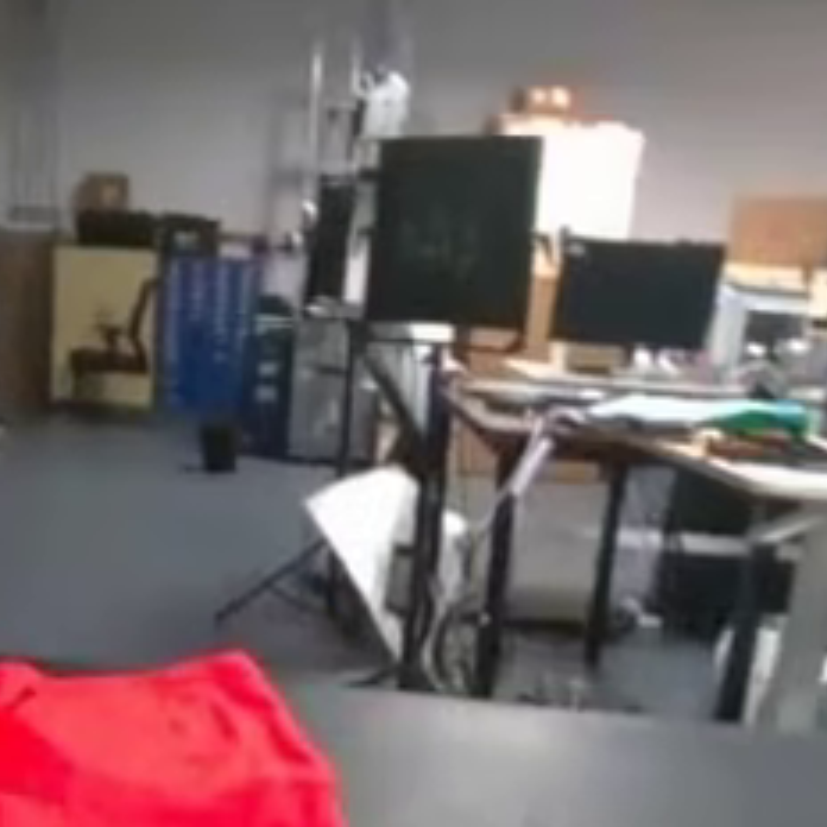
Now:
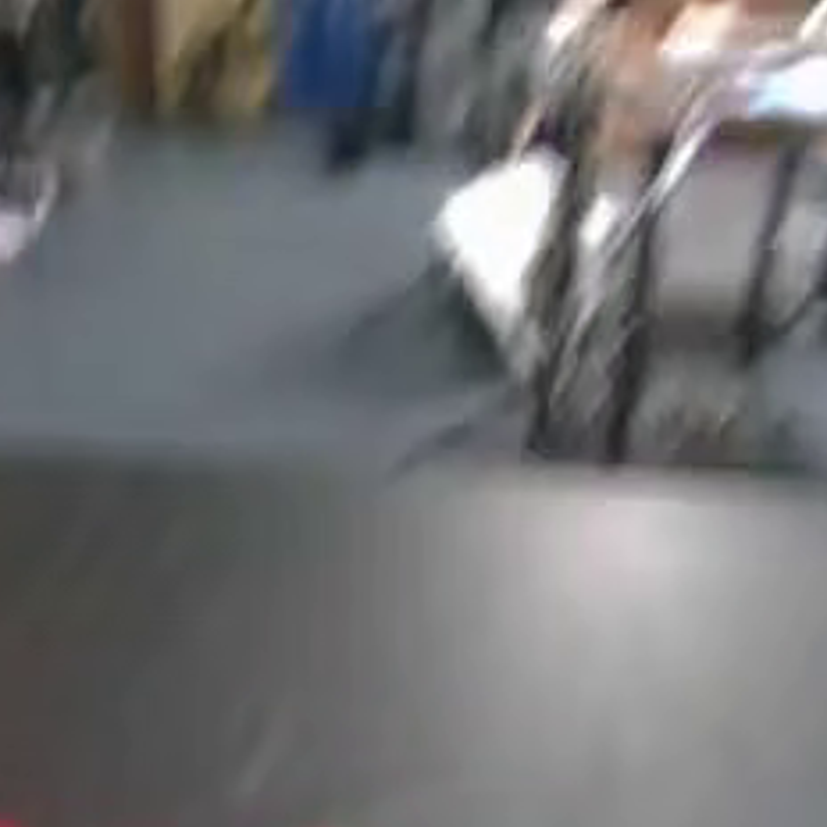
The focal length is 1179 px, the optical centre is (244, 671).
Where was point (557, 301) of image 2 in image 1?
[416, 592]
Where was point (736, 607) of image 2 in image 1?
[631, 819]
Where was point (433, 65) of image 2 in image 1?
[300, 389]
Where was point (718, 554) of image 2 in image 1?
[607, 771]
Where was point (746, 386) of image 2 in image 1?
[592, 680]
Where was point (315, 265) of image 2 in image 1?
[187, 551]
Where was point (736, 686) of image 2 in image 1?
out of view
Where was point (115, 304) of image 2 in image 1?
out of view
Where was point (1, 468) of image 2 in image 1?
out of view
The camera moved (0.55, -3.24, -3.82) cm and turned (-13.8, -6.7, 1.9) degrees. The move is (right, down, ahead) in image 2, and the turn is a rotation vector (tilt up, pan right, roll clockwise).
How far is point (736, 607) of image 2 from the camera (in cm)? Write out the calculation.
Same point in image 1: (631, 819)
Lens distortion: small
With the camera's turn undone = (631, 819) rotated by (13.8, 6.7, -1.9) degrees = (791, 518)
Disparity in y = 518 − 607 = -89 px
Pixels from centre = 518 − 671 = -153 px
Depth = (focal length × move down − pixels from centre × move ahead) / disparity = (1179 × (-3.24) − (-153) × (-3.82)) / (-89) = (-3819.96 − 584.46) / (-89) = -4404.42 / (-89) = 49.5 cm
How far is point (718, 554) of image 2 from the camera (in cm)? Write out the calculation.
Same point in image 1: (607, 771)
Lens distortion: small
With the camera's turn undone = (607, 771) rotated by (13.8, 6.7, -1.9) degrees = (768, 468)
Disparity in y = 468 − 554 = -86 px
Pixels from centre = 468 − 671 = -203 px
Depth = (focal length × move down − pixels from centre × move ahead) / disparity = (1179 × (-3.24) − (-203) × (-3.82)) / (-86) = (-3819.96 − 775.46) / (-86) = -4595.42 / (-86) = 53.4 cm
